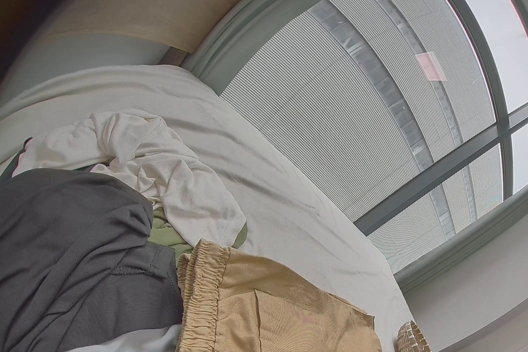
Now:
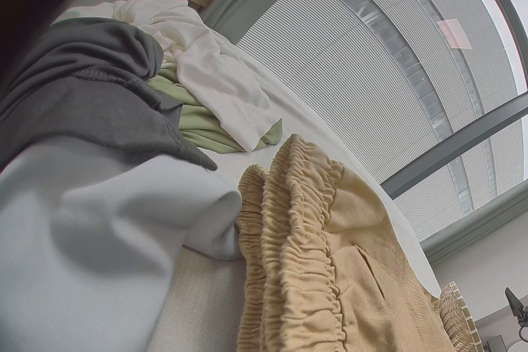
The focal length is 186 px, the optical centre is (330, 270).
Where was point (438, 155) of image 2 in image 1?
[418, 185]
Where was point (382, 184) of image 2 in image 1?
[362, 217]
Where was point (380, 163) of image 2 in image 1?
[363, 193]
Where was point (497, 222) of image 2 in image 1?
[479, 244]
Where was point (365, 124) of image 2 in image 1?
[348, 159]
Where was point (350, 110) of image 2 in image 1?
[333, 147]
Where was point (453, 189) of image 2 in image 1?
[434, 213]
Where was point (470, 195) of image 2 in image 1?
[451, 218]
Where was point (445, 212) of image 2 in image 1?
[427, 237]
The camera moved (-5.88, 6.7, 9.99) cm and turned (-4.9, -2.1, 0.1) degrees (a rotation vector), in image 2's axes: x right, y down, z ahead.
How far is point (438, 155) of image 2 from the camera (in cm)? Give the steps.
In image 1: (418, 185)
Lens distortion: too large to triangulate
Depth ≈ 108.9 cm
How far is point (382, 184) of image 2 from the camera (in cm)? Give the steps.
In image 1: (362, 217)
Lens distortion: too large to triangulate
Depth ≈ 134.2 cm
